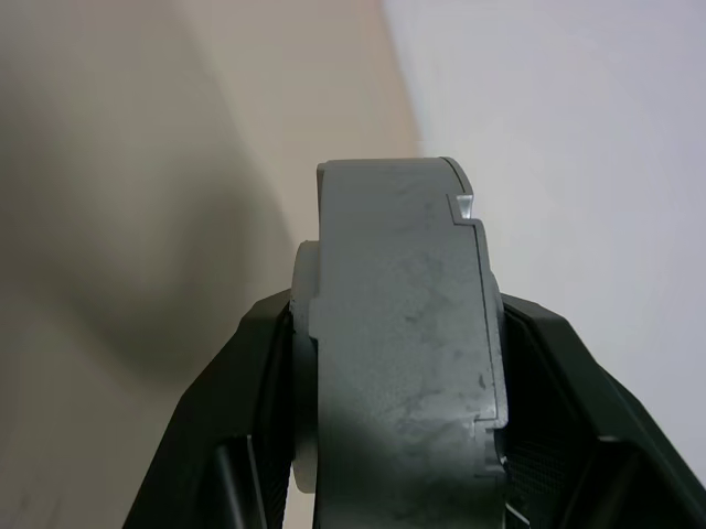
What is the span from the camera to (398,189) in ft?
0.279

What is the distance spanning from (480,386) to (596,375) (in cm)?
1.7

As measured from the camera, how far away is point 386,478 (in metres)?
0.063

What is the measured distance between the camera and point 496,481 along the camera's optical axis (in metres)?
0.063

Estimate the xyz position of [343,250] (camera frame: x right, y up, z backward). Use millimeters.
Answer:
(-2, 3, -76)

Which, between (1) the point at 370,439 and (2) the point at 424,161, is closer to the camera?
(1) the point at 370,439

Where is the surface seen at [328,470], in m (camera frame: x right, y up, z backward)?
(-0.004, -0.030, -0.064)

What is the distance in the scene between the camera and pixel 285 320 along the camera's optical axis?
3.05 inches

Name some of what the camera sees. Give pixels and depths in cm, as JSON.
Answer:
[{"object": "round grey metal disc", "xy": [402, 343], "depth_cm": 6.8}]

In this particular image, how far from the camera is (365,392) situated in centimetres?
6.6

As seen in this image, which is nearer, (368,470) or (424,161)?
(368,470)

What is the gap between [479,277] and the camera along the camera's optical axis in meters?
0.073

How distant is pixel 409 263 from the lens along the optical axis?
7.4 cm

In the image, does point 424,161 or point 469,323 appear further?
point 424,161

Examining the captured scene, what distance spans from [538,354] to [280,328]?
4.2 cm

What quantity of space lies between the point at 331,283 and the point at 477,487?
0.125ft

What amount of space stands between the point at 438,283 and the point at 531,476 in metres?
0.035

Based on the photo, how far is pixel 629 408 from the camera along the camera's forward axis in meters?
0.060
